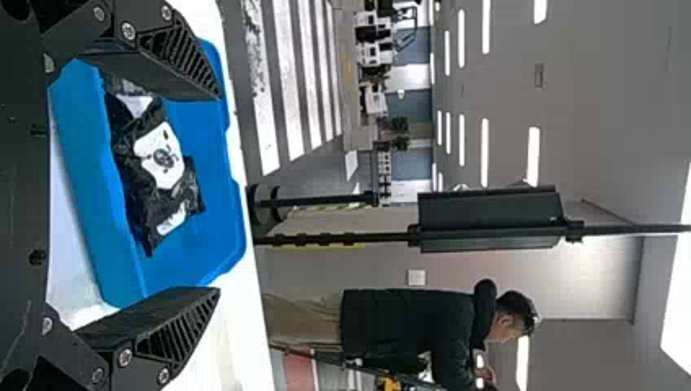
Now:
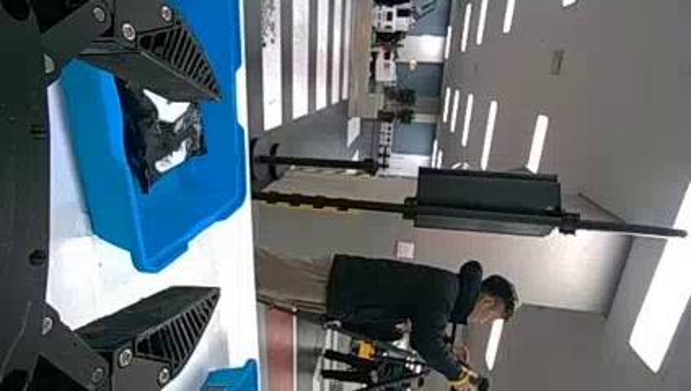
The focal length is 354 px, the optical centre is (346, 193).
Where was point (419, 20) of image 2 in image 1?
[401, 51]
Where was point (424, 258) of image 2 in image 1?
[436, 283]
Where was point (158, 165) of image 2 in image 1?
[160, 228]
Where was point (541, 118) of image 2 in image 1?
[533, 130]
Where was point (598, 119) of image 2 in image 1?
[588, 125]
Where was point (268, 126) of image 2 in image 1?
[266, 170]
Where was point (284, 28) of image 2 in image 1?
[272, 77]
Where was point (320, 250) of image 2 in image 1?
[330, 288]
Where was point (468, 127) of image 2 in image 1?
[463, 147]
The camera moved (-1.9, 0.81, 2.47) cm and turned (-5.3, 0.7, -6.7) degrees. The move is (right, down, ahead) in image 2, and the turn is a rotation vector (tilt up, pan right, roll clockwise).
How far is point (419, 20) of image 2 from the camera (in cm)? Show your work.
In image 1: (401, 51)
Lens distortion: small
With the camera's turn undone = (401, 51) rotated by (5.3, -0.7, 6.7) degrees = (418, 19)
Disparity in x = 418 - 419 = -1 px, too small to triangulate
Depth ≈ 756.0 cm
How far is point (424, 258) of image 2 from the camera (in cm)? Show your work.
In image 1: (436, 283)
Lens distortion: small
With the camera's turn undone = (436, 283) rotated by (5.3, -0.7, 6.7) degrees = (421, 258)
Disparity in x = 421 - 424 = -3 px, too small to triangulate
Depth ≈ 271.4 cm
